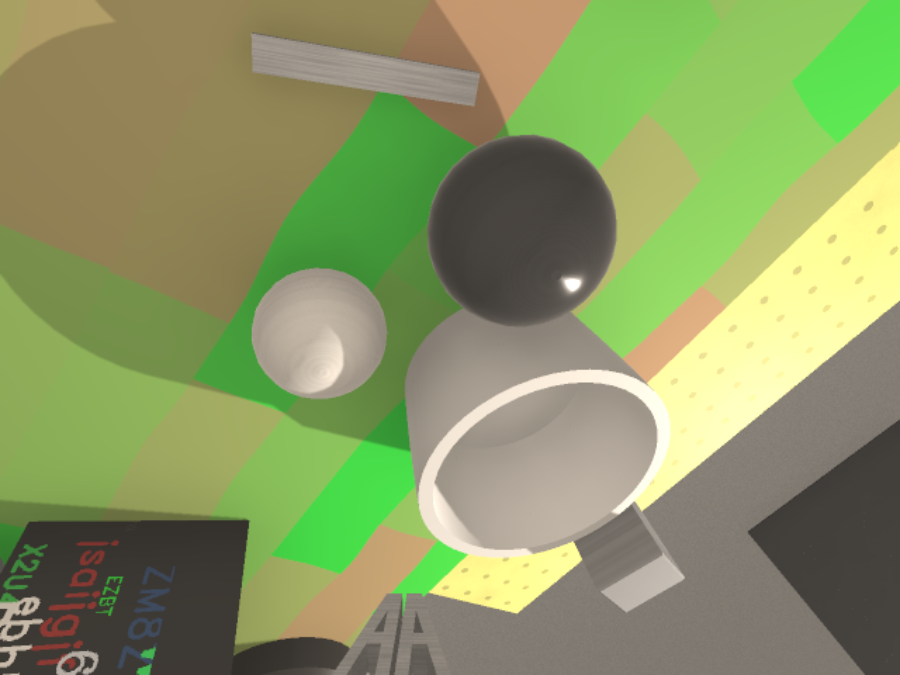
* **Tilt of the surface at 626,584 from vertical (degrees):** 89
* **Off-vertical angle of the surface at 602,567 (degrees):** 0
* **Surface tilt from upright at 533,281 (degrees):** 80
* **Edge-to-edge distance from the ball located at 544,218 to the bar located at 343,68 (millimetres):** 13
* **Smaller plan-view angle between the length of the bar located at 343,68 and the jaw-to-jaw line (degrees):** 10
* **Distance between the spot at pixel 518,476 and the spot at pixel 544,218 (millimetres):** 138
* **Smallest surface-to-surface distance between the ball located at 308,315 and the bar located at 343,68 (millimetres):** 53
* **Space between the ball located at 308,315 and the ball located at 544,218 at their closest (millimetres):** 22
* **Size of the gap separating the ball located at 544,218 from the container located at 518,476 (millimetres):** 7
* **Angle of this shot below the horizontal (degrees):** 54
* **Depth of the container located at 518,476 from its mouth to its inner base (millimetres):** 52
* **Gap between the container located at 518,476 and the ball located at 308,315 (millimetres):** 20
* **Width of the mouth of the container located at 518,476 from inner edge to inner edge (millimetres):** 84
